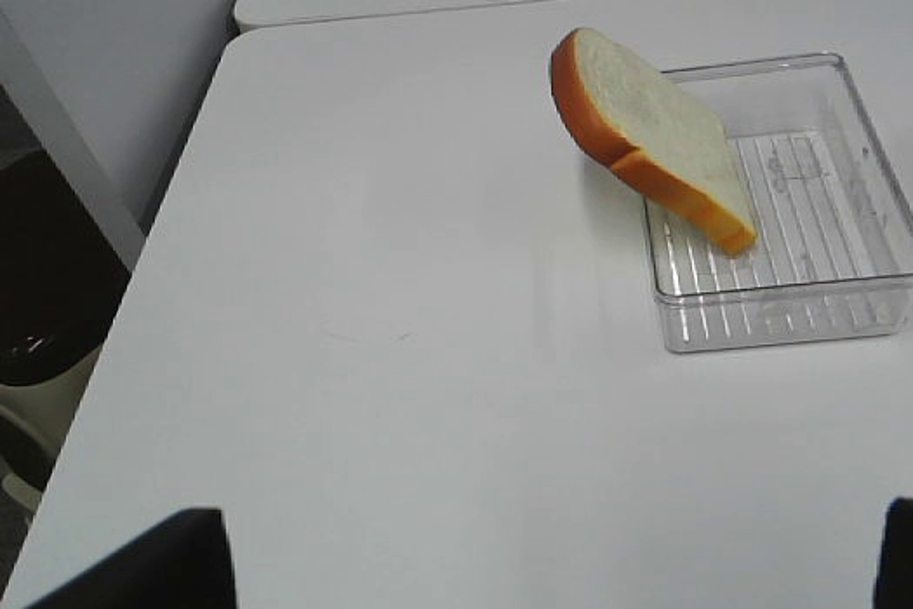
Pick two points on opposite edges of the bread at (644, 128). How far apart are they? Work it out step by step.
Physical size ≈ 14.1 cm
Edge pixels: (551, 61), (752, 206)
Size in the image = √((752 − 551)² + (206 − 61)²) = 248 px
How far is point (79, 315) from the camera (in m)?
0.820
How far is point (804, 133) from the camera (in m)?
0.552
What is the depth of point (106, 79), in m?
0.554
